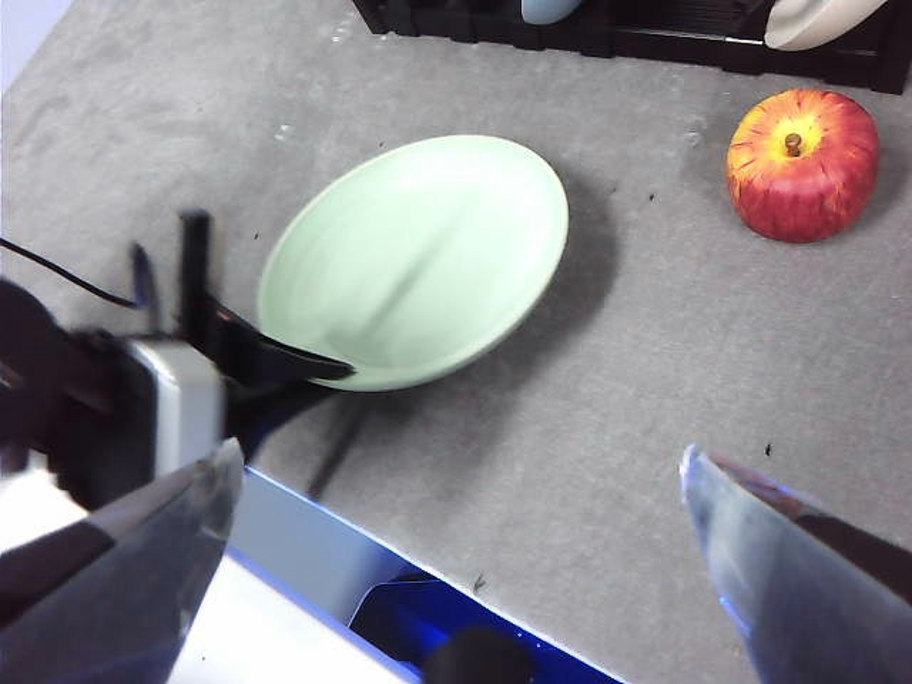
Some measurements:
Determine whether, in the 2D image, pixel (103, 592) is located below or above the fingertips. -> In the 2D image, pixel (103, 592) is below the fingertips.
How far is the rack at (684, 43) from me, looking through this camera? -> Its depth is about 41.5 centimetres.
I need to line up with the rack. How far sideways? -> Roughly 14.0 centimetres right.
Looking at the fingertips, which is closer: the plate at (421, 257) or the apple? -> The apple is nearer.
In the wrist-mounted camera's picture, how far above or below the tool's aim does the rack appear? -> 10.0 centimetres up.
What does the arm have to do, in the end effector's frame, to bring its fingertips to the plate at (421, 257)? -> It's 3.1 centimetres left, 3.5 centimetres down and 31.8 centimetres forward.
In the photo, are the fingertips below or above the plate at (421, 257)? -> The fingertips appear below the plate at (421, 257) in the photo.
